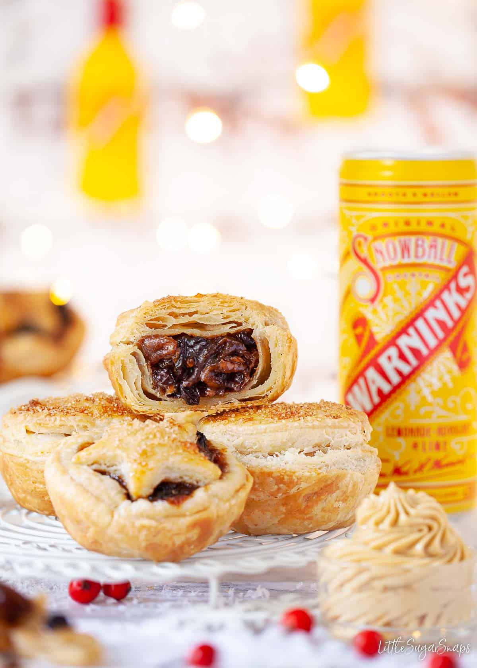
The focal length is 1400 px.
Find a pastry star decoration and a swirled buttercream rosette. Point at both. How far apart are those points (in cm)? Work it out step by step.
Pastry star decoration: at (148, 457), depth ≈ 45.4 cm
Swirled buttercream rosette: at (399, 571), depth ≈ 41.6 cm
Gap across the image ≈ 8.3 cm
Depth gap = 45.4 − 41.6 = 3.8 cm
Total distance = √(gap across the image² + depth gap²) = √(8.3² + 3.8²) = 9.1 cm
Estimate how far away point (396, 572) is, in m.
0.416
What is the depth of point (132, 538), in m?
0.442
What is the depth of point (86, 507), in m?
0.447
